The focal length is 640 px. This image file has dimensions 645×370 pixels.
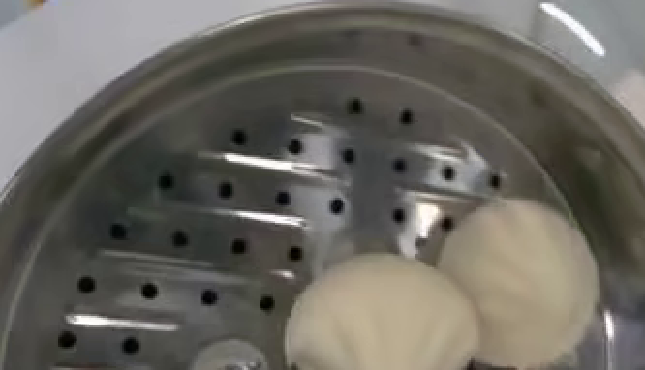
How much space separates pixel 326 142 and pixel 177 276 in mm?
86

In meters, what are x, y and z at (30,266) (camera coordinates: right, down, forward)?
(-0.112, 0.032, 0.249)

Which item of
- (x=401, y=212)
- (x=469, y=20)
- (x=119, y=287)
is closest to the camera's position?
(x=469, y=20)

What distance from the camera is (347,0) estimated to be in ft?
0.712

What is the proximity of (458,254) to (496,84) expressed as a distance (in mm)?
75

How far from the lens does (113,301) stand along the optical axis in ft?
0.856

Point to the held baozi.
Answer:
(382, 336)

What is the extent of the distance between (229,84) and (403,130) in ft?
0.265

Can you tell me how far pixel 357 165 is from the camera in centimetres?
28.9

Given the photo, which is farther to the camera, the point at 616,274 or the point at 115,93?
the point at 616,274

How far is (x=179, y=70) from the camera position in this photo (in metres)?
0.208

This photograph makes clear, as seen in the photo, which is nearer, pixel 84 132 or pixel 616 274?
pixel 84 132

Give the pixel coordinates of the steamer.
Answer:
[169, 245]

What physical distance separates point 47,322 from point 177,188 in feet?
0.240

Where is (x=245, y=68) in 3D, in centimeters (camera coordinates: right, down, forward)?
(-3.1, -4.6, 26.2)

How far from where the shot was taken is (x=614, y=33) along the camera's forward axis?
0.490m

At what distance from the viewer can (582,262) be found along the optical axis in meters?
0.269

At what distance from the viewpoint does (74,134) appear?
19.9cm

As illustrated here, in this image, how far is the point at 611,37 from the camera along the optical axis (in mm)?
489
